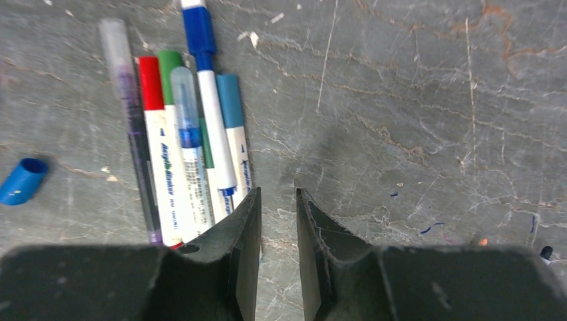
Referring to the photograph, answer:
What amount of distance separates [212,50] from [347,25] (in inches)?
3.00

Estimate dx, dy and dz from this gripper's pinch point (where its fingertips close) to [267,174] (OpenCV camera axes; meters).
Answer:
(-0.007, -0.009, 0.032)

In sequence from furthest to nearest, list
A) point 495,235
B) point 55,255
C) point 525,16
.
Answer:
point 495,235
point 525,16
point 55,255

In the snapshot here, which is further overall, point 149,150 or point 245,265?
point 149,150

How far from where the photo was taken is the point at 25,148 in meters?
0.19

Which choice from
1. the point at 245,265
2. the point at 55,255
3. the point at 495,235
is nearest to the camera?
the point at 55,255

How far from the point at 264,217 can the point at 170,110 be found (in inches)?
3.43

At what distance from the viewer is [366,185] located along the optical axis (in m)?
0.18

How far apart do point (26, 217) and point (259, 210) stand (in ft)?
0.61

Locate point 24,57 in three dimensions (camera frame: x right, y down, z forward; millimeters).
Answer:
(-159, -64, 177)

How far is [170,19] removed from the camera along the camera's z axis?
0.17 m

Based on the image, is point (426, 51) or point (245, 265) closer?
point (245, 265)

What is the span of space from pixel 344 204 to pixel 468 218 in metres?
0.08

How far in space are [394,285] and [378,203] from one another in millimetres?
157

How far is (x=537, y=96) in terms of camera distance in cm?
16.0

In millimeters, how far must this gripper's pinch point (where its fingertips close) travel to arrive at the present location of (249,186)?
34

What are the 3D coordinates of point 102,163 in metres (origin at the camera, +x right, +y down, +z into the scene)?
(-0.118, 0.001, 0.188)

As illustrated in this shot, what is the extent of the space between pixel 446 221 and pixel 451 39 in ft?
0.35

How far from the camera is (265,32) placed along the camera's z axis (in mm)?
164

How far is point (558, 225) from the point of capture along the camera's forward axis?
174 mm

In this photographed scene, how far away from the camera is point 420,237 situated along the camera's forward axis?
18.2cm

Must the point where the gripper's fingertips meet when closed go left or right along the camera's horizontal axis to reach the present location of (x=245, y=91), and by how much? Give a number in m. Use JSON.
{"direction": "left", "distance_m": 0.020}

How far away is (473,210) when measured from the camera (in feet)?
0.58

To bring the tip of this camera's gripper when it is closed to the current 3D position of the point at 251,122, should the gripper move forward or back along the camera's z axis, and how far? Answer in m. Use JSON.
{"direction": "forward", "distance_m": 0.026}

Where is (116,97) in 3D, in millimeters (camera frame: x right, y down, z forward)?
(-101, -39, 176)

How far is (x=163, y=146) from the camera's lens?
17.2 cm
